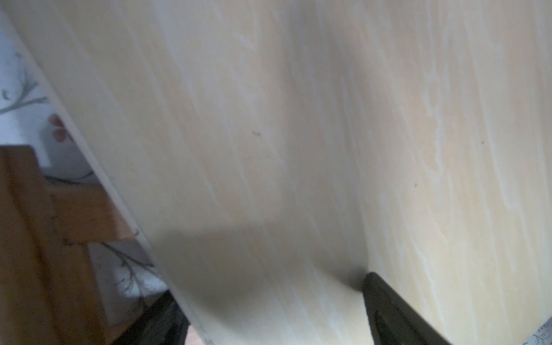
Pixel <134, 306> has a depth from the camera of 9.0 cm.
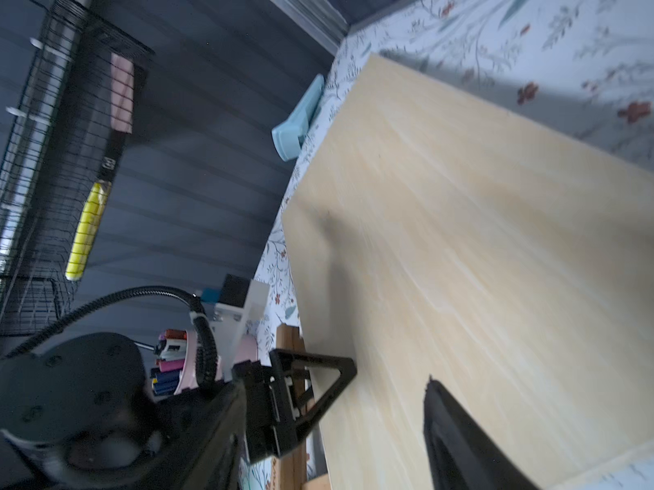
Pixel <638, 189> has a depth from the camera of 12.6 cm.
